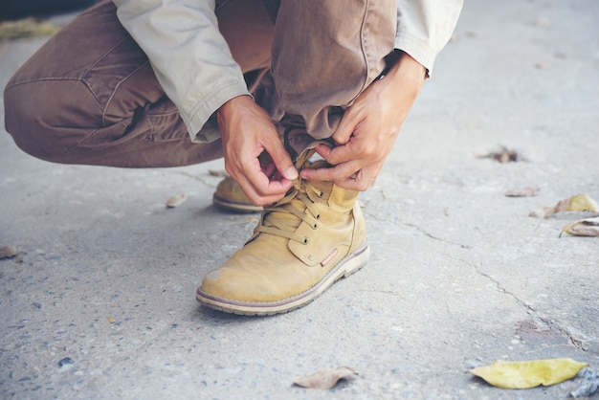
The rubber sole near column 293, row 300 appears at a camera distance of 128 centimeters.
The estimated depth of the fallen leaf near column 528, row 372 from the camera is 114 centimeters.
In this image, the depth of the tan leather boot near column 292, row 253 is roughly 132 centimeters.
In camera coordinates, the surface at column 358, row 180 has a depth of 129 centimeters.
Seen from the camera, the surface at column 9, row 206 lies at a depth of 170 centimeters.
Measured in 3D, the distance from the surface at column 249, row 316 to the rubber sole near column 293, row 300 is 6 centimeters.
The surface at column 408, row 56 has a depth from the camera of 124 centimeters.
Along the camera's viewing axis, the surface at column 249, row 316 is 127 centimeters out.
